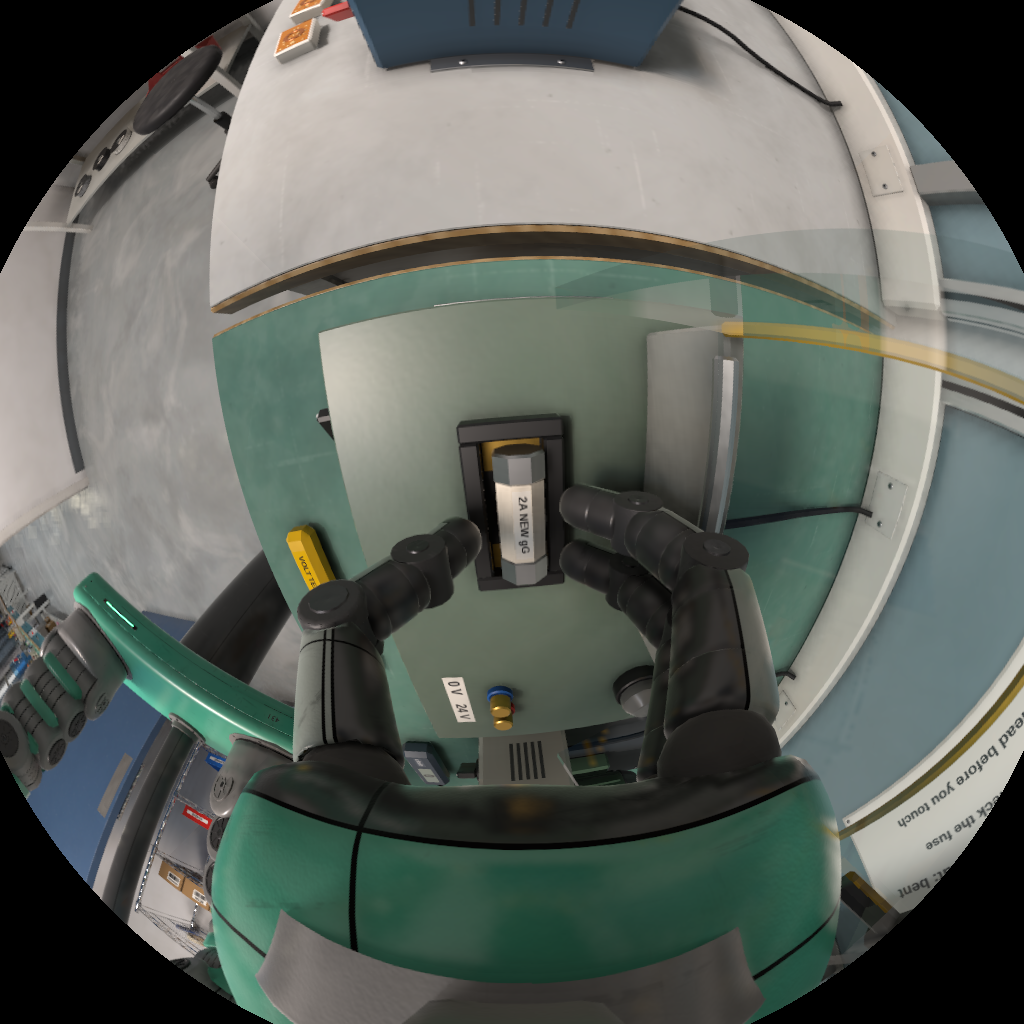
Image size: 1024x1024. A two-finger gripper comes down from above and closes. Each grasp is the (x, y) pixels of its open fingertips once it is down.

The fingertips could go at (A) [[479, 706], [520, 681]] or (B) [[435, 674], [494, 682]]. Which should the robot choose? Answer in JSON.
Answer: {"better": "A", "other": "misses"}

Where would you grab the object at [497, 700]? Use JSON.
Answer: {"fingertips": [[472, 691], [527, 698]]}

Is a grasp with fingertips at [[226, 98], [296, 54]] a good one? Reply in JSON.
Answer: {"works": false, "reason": "finger_hits_object"}

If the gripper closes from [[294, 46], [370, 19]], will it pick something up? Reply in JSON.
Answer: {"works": false, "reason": "finger_hits_object"}

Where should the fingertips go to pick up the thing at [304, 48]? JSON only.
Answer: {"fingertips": [[267, 58], [338, 27]]}

